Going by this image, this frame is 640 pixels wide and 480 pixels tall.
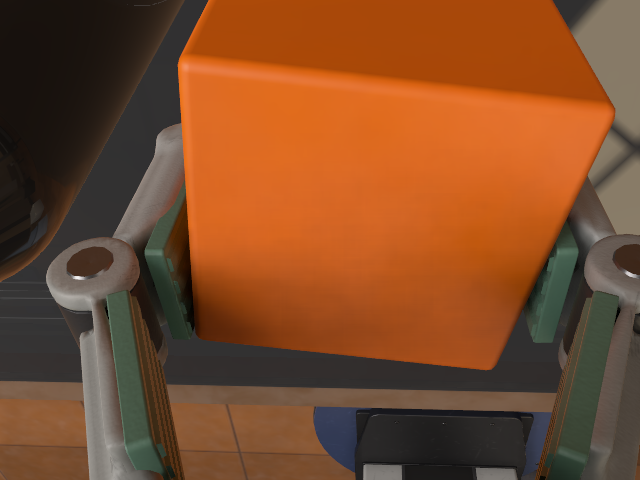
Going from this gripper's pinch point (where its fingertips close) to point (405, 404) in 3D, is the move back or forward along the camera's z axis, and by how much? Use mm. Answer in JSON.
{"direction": "forward", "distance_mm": 491}

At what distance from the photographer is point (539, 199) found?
0.303 ft

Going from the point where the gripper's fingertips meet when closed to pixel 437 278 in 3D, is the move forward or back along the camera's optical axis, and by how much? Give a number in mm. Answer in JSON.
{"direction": "back", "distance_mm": 31}

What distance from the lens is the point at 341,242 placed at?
10.0 centimetres

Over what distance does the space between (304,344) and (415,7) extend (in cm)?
6.4

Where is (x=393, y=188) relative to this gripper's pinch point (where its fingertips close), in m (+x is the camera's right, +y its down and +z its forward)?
(0.002, 0.003, -0.043)

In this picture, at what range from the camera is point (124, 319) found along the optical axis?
9.5 centimetres

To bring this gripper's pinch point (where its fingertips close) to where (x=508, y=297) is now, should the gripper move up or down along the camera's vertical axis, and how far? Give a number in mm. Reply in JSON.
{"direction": "down", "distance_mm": 21}

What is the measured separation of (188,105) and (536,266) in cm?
6.1

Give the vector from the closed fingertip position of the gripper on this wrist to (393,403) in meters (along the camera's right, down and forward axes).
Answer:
(0.066, 0.178, 0.492)

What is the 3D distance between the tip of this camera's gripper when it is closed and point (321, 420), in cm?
96.3

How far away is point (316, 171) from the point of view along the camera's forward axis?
0.091 m

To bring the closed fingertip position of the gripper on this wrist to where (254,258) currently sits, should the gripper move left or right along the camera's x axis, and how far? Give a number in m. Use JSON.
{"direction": "left", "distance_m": 0.020}

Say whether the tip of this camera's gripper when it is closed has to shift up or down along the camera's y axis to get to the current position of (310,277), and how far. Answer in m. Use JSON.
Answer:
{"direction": "down", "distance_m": 0.017}

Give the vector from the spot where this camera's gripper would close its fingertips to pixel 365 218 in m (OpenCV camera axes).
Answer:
(-0.001, 0.007, -0.039)

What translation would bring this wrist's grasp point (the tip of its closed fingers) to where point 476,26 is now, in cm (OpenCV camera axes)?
(1.6, -2.3, -3.8)

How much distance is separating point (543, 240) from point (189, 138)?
0.057 meters

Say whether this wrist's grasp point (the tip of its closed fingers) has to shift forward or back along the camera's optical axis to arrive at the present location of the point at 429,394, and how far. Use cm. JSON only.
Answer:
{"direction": "forward", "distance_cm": 47.7}

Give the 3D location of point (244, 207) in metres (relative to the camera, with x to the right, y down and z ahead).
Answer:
(-0.012, -0.005, 0.097)

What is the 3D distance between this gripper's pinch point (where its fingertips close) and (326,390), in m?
0.511
